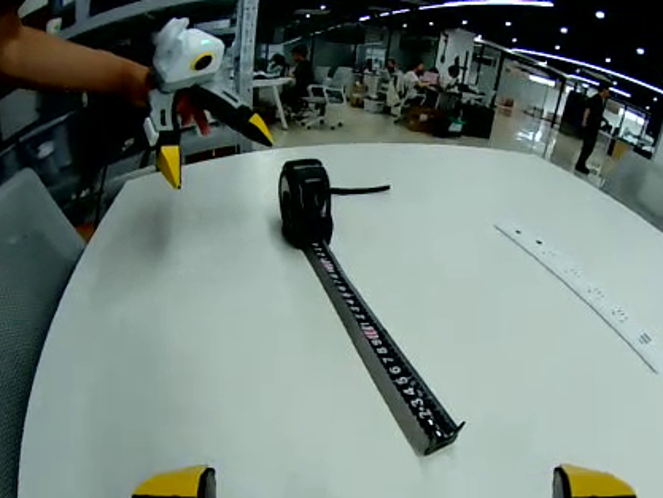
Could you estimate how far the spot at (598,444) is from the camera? 15.6 cm.
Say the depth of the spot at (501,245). 39.1 cm.
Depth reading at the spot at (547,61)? 486.8 cm.
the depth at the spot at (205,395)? 20.9 cm.
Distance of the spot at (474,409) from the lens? 19.6 cm.
